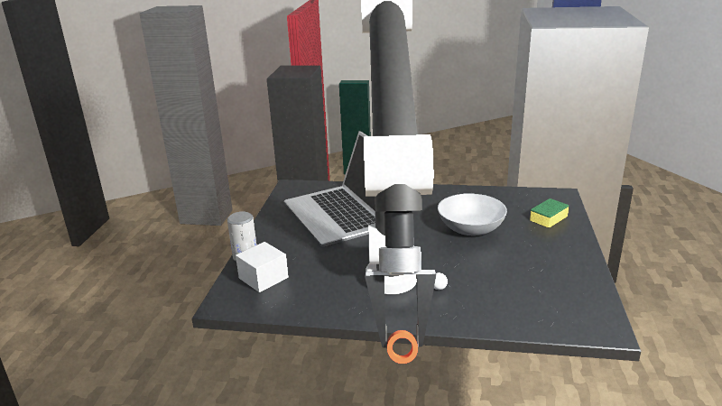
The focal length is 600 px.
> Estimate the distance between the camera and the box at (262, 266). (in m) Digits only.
1.43
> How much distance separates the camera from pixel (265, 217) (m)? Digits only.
1.79
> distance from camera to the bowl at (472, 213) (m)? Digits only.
1.74
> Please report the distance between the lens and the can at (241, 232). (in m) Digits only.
1.52
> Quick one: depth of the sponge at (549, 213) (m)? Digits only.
1.67
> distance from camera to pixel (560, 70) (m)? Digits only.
2.29
